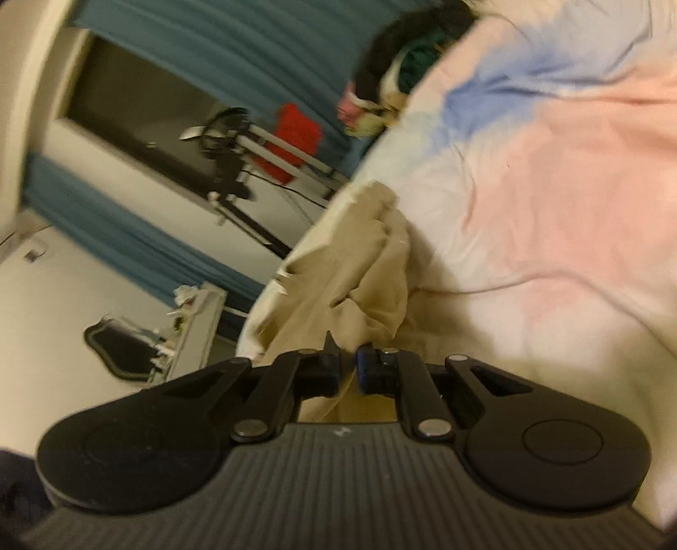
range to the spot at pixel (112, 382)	1.23 metres
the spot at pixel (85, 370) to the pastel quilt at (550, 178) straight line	1.89 metres
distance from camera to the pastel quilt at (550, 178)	0.22 metres
